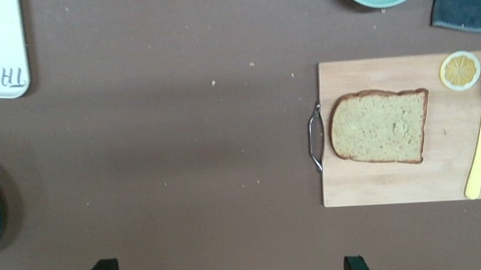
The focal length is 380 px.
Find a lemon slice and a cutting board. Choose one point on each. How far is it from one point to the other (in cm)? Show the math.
Lemon slice: at (459, 72), depth ≈ 55.8 cm
Cutting board: at (352, 183), depth ≈ 61.2 cm
Gap across the image ≈ 22.5 cm
Depth gap = 61.2 - 55.8 = 5.4 cm
Total distance = √(gap across the image² + depth gap²) = √(22.5² + 5.4²) = 23.1 cm
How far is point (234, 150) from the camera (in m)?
0.620
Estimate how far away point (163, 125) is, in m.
0.613
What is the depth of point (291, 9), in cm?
56.0
